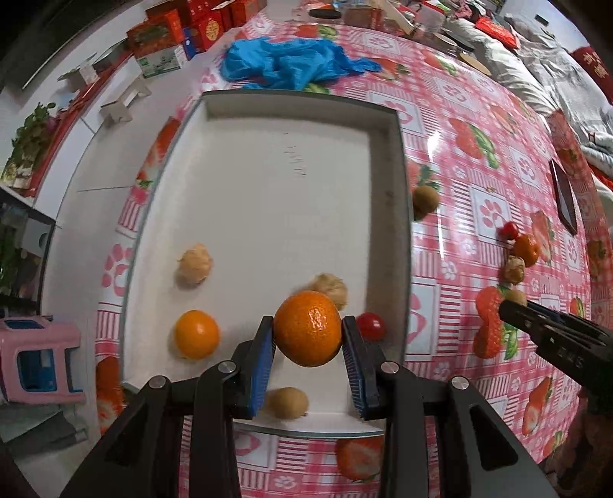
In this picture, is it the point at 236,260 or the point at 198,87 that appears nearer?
the point at 236,260

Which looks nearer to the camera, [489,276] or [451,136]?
[489,276]

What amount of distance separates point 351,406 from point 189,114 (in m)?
0.311

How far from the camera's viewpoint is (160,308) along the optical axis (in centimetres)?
17.2

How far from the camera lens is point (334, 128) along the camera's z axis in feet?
0.730

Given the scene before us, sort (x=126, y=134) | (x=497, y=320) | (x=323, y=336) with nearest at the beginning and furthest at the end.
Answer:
1. (x=323, y=336)
2. (x=497, y=320)
3. (x=126, y=134)

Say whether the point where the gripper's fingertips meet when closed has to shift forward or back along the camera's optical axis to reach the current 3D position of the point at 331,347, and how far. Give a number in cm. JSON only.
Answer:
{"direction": "back", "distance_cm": 2.6}

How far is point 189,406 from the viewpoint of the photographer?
0.062m

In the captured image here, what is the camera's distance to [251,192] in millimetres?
200

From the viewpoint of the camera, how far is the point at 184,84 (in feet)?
3.250

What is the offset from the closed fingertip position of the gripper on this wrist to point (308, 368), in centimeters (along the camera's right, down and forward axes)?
(0.0, 4.8, 3.9)

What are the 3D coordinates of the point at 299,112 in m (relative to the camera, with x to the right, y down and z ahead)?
(-0.010, -0.160, 0.217)

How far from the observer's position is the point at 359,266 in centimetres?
19.1

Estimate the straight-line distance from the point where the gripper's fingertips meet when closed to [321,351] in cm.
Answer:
2.9

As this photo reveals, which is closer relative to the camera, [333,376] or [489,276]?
[333,376]

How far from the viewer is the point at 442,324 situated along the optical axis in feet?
0.609

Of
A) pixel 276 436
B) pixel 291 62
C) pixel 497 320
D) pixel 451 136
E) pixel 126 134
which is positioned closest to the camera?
pixel 276 436

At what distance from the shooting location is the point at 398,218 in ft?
0.609

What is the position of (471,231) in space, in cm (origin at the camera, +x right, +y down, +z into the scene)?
(17.5, -3.2, 20.9)

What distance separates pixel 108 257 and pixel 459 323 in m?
0.317

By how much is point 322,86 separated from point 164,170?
0.221 meters

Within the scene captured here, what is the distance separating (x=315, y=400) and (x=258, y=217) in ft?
0.517

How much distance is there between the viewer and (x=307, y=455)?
0.508 feet

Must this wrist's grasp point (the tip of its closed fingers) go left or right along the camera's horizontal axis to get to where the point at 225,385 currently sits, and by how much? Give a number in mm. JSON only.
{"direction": "left", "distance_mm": 28}

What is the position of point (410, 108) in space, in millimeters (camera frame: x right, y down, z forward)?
(137, -207, 248)

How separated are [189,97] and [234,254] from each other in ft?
0.651
